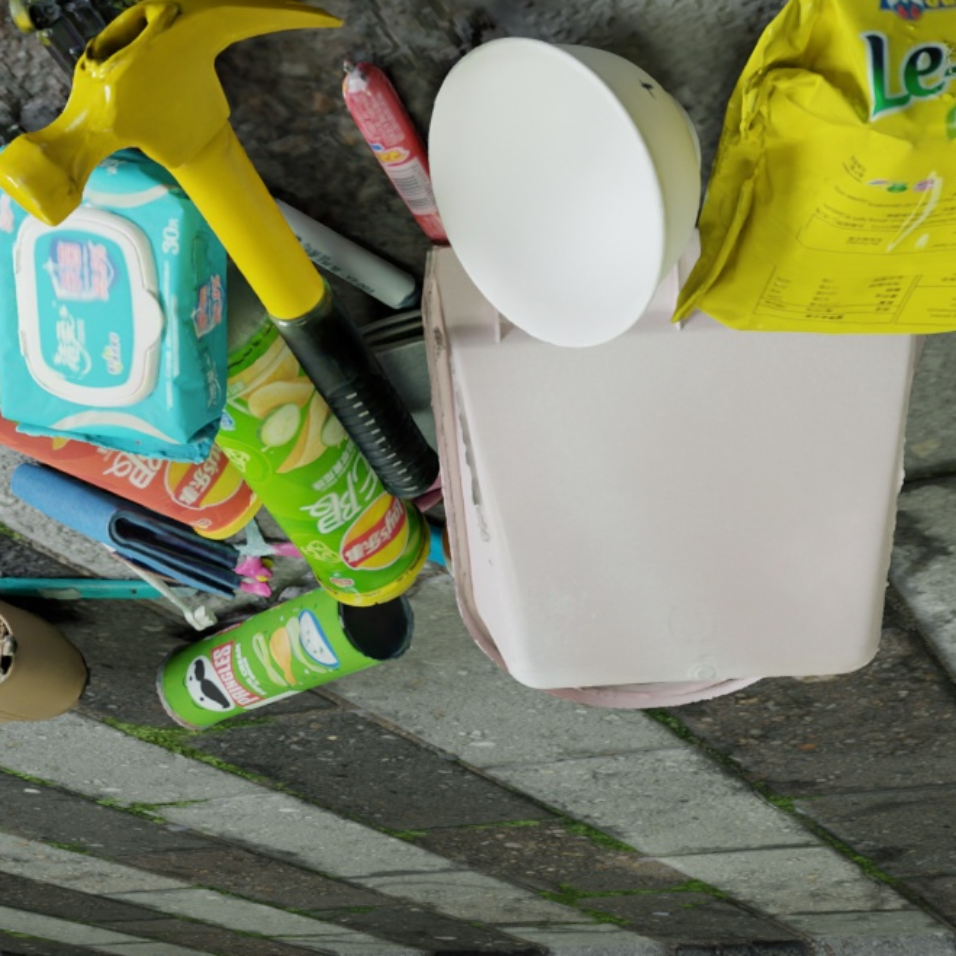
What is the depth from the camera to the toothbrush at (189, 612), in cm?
95.2
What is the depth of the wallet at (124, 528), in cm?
80.9
